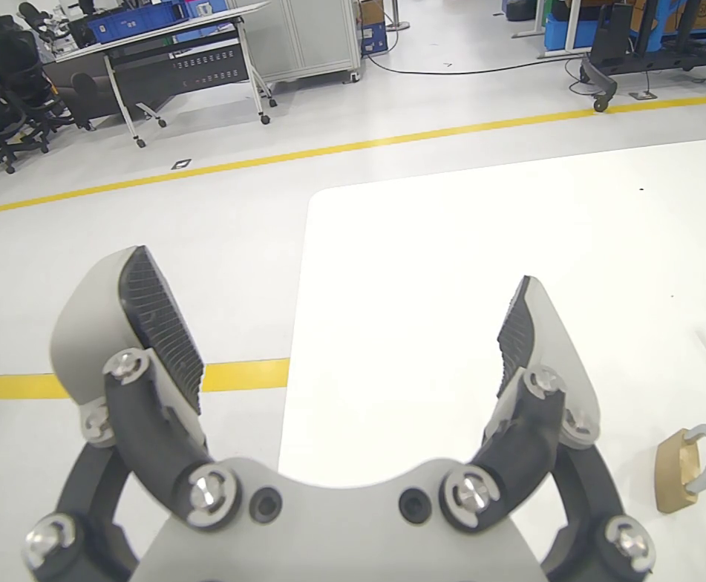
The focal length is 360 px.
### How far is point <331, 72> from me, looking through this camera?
2.99 m

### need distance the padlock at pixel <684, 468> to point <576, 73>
3.05 m

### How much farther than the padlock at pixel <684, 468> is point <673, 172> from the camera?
0.20 m

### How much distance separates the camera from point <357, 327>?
0.35 m

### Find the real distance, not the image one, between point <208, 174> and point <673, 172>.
2.21 m

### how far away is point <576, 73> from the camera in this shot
2.36 m

